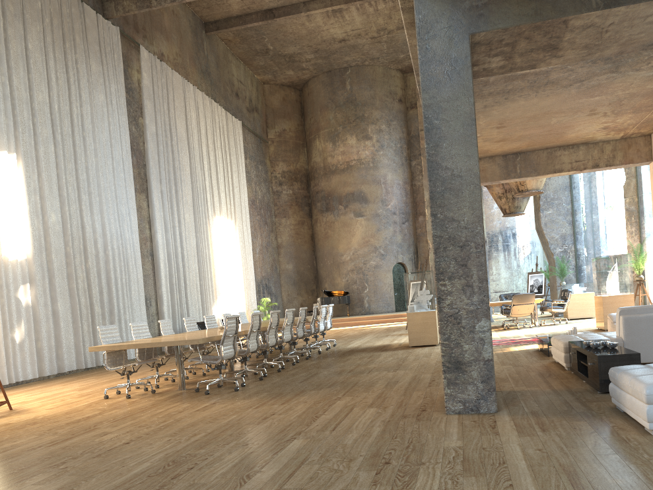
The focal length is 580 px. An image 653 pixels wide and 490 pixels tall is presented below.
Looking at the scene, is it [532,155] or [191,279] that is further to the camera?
[191,279]

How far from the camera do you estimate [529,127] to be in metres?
10.7

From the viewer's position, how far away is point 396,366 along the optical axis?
879 cm

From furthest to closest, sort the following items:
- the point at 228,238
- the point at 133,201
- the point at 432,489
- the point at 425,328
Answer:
1. the point at 228,238
2. the point at 133,201
3. the point at 425,328
4. the point at 432,489

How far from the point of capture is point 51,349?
11.6 m

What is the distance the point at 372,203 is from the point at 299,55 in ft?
22.9

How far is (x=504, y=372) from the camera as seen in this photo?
287 inches

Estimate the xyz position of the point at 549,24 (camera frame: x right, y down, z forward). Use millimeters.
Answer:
(1882, -1835, 5206)

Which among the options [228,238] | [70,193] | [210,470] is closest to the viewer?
[210,470]

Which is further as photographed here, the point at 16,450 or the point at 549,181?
the point at 549,181

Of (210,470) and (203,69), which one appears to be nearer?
(210,470)

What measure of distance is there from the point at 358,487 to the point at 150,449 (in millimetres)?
2172

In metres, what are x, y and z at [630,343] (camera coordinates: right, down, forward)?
(3.63, 1.18, 6.85)

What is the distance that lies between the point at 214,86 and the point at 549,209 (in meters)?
12.8

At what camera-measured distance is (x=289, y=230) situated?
28.2 metres

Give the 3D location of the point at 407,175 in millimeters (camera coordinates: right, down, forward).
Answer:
(3782, -3183, 27973)

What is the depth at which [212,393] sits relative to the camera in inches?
296

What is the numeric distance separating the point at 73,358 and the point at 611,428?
36.4 feet

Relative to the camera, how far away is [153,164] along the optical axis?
16892 mm

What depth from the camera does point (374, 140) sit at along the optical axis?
2723 centimetres

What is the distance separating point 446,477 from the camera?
129 inches

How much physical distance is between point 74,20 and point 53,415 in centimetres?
1052

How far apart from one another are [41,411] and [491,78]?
7290mm
